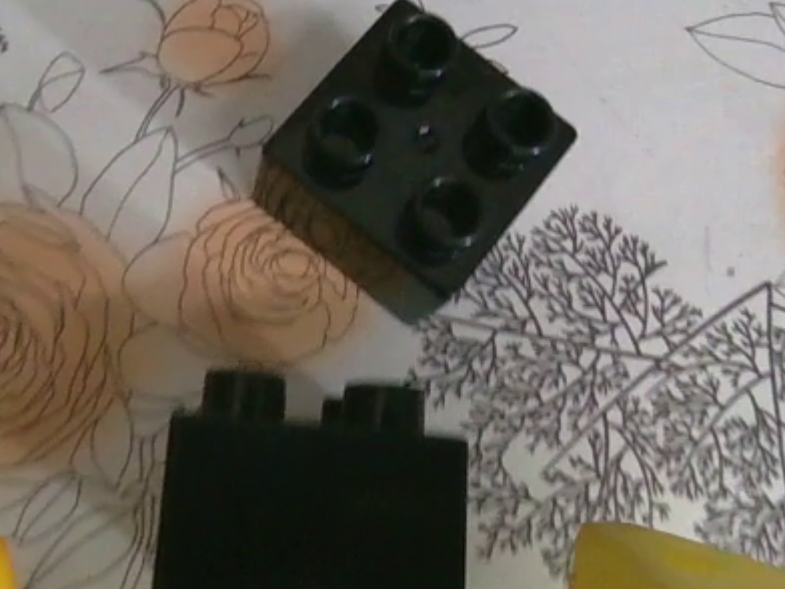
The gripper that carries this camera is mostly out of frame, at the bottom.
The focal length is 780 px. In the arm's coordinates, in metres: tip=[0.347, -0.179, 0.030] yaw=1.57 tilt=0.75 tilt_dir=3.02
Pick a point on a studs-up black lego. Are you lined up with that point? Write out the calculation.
Studs-up black lego: at (417, 165)
Spot straight below the gripper: (292, 569)
Gap right in the picture ≈ 0.016 m
Gap up in the picture ≈ 0.050 m
Picture right, in the arm's axes = (cos(yaw), sin(yaw)) = (cos(1.57), sin(1.57)) = (0.001, 1.000)
Picture up, in the arm's axes = (-sin(yaw), cos(yaw)) = (-1.000, 0.001)
Move = gap right × picture right + gap up × picture up = 0.016 × (0.001, 1.000) + 0.050 × (-1.000, 0.001) = (-0.050, 0.016) m
Goal = tip + move = (0.347, -0.179) + (-0.050, 0.016) = (0.297, -0.163) m
Length of the move = √((-0.050)² + 0.016²) = 0.052 m
Lined up (within 0.02 m)? 0.052 ≥ 0.02, so no
